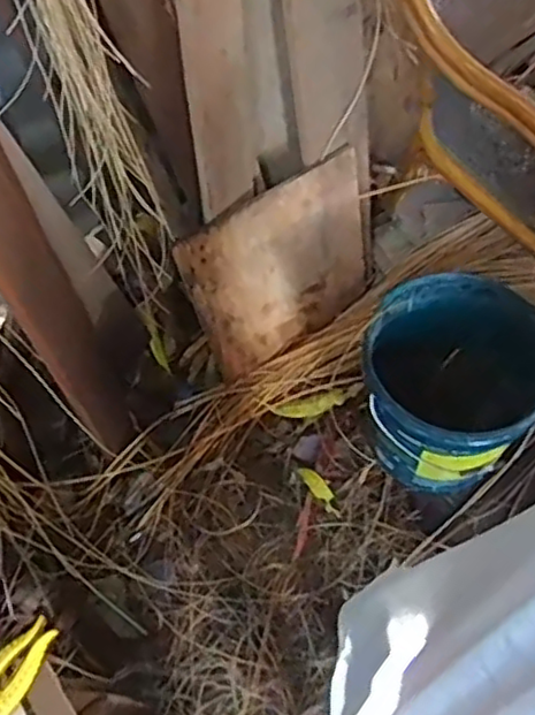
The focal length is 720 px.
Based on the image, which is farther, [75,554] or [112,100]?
[75,554]

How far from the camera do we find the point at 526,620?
0.992 ft

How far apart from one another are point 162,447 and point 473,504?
644mm

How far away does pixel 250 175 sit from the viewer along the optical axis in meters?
1.301

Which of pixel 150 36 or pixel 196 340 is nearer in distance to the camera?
pixel 150 36

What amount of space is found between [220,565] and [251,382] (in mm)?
404

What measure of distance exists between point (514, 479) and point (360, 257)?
0.553m

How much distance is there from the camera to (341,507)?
4.919 ft

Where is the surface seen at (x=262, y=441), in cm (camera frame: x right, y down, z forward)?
(-1.0, 18.2, 156.1)

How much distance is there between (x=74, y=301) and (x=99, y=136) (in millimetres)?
350

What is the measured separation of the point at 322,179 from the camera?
1.354 meters

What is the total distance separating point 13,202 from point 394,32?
0.732 m

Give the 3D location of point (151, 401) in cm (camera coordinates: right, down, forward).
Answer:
(-26.4, 9.9, 163.3)

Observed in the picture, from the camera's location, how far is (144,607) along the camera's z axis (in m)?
1.404

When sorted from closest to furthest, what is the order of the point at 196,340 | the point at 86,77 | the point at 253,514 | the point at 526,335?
the point at 86,77, the point at 526,335, the point at 253,514, the point at 196,340

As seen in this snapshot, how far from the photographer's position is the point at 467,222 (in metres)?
1.477

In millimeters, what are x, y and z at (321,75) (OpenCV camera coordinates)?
(90, -470, 1211)

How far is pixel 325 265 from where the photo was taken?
1.519 m

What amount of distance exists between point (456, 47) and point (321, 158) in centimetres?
38.8

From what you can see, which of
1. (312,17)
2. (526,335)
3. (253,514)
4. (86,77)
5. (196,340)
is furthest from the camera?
(196,340)

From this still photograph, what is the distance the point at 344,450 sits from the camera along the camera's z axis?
1531 mm

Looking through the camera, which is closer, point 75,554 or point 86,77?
point 86,77

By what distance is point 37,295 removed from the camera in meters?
1.150
